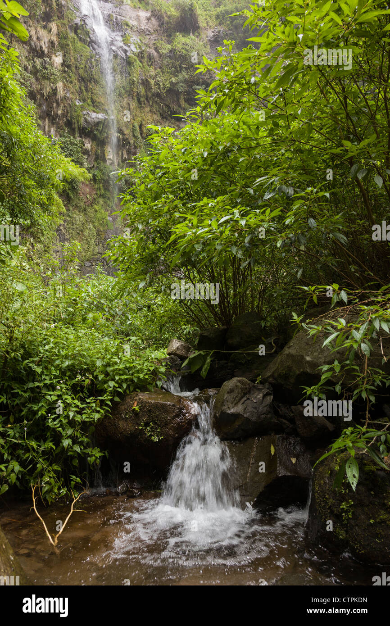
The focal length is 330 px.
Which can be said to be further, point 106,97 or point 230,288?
point 106,97

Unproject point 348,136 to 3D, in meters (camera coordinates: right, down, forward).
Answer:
(1.57, -1.81, 3.36)

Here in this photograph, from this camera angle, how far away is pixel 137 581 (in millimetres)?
2869

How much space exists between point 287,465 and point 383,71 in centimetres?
450

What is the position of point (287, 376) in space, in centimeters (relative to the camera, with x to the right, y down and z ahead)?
(128, 87, 450)

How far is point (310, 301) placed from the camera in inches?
220

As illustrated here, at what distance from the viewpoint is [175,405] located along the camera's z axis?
478 centimetres

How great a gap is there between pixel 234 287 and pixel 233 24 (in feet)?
126

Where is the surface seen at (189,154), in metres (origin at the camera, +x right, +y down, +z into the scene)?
(-0.07, -2.14, 4.42)

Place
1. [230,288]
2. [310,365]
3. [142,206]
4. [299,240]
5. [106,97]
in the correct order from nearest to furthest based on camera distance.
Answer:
[299,240]
[310,365]
[142,206]
[230,288]
[106,97]

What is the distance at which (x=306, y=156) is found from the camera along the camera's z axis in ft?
11.6

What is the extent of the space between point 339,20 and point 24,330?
14.3 feet

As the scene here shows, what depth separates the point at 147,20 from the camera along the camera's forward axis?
2867 centimetres

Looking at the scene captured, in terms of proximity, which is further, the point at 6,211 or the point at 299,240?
the point at 6,211

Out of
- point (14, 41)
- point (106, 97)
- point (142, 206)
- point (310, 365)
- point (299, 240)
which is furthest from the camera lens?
point (106, 97)

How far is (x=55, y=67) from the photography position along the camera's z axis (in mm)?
20828

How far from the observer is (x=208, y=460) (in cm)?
444

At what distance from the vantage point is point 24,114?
8070mm

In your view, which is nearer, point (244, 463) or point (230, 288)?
point (244, 463)

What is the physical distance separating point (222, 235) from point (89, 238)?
20.0m

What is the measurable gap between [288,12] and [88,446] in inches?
199

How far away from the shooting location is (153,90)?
26812mm

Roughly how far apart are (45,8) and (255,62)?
26.7 m
